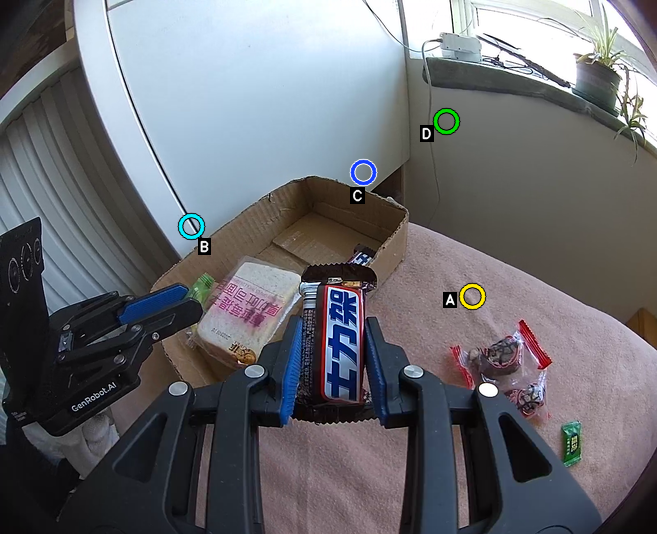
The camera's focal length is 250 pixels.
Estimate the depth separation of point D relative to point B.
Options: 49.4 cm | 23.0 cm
23.0 cm
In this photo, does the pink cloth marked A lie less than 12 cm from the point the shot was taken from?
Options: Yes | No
No
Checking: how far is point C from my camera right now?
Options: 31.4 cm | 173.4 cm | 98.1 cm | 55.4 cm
55.4 cm
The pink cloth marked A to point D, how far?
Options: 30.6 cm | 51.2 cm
51.2 cm
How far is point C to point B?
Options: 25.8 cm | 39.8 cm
39.8 cm
